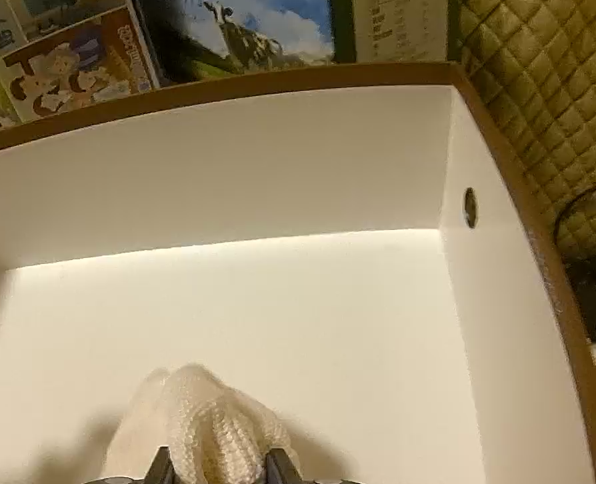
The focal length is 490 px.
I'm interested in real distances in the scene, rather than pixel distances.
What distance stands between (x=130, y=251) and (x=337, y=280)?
0.14 metres

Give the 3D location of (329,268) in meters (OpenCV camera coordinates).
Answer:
(0.018, 0.015, 0.298)

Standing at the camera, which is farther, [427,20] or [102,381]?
[427,20]

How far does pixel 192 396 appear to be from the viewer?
0.13 metres

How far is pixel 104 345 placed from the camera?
0.907 feet

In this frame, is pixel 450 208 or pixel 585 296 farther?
pixel 585 296

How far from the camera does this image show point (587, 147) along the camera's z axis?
48.5 centimetres

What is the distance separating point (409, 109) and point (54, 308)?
9.75 inches

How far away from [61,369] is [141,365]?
0.05m

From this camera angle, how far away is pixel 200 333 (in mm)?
277

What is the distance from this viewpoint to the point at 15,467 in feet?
0.74

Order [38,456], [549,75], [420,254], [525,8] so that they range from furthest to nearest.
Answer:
[549,75] > [525,8] > [420,254] > [38,456]

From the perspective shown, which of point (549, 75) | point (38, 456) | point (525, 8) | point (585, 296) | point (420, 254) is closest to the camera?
point (38, 456)

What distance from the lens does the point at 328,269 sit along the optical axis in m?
0.30

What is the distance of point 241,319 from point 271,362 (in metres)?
0.03

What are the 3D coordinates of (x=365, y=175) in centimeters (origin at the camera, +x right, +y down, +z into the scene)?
(3.8, -3.8, 27.9)

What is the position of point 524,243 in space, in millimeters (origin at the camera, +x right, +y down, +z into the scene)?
(82, -3, 170)

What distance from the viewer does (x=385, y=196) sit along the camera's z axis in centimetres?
29.1

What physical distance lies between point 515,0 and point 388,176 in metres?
0.27

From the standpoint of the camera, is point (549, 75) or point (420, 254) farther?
point (549, 75)

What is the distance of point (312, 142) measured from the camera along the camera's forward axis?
26.3 centimetres

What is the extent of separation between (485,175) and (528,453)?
0.381ft

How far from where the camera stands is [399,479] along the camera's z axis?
213 millimetres
